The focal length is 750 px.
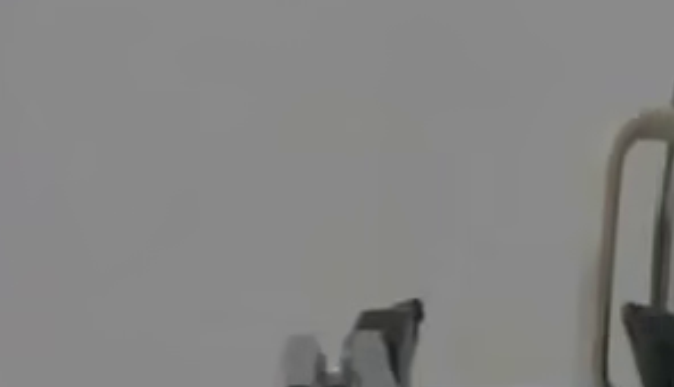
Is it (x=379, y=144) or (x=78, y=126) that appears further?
(x=78, y=126)

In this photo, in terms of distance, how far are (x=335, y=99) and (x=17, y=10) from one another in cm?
24.5

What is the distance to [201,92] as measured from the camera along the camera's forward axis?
1.871ft

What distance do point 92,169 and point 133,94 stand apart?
60 millimetres

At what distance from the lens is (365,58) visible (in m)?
0.546

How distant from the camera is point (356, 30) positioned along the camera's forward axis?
55.0 centimetres

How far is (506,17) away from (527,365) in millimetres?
246

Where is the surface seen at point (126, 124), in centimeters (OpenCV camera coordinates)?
(-14.6, -5.1, 57.6)

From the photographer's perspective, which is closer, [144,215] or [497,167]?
[497,167]

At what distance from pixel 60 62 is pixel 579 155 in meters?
0.381

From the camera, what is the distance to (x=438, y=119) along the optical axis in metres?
0.527

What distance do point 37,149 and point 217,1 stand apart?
0.164m

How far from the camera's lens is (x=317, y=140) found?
1.790 feet

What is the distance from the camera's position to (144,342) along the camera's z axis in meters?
0.547

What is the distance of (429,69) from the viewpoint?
53.3 centimetres

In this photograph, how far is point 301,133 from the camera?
0.549 meters

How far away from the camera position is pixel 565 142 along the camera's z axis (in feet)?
1.675

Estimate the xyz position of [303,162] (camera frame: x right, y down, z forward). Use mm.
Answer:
(-21, -22, 545)

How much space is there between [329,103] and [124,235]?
6.59 inches

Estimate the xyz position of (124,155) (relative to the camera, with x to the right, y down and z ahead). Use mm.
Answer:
(-146, -28, 573)
